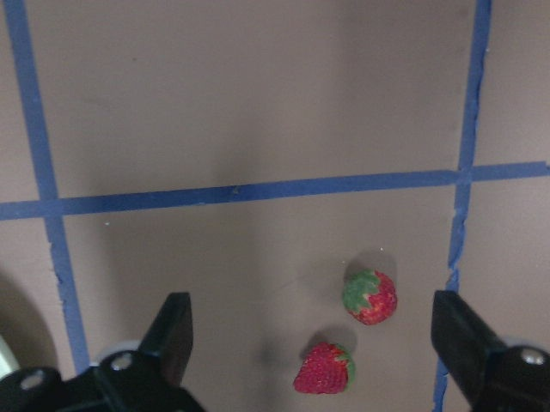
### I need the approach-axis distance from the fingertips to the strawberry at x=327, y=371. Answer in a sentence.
The axial distance from the jaws to the strawberry at x=327, y=371 is 68 mm.

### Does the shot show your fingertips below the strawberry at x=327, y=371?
No.

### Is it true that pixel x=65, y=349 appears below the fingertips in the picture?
Yes.

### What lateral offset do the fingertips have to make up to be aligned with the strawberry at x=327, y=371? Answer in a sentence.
The lateral shift required before the jaws line up with the strawberry at x=327, y=371 is 15 mm right.

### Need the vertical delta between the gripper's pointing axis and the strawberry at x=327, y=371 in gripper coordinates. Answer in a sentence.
On the wrist cam picture, the strawberry at x=327, y=371 is away from where the fingers aim, vertically, by 77 mm down.

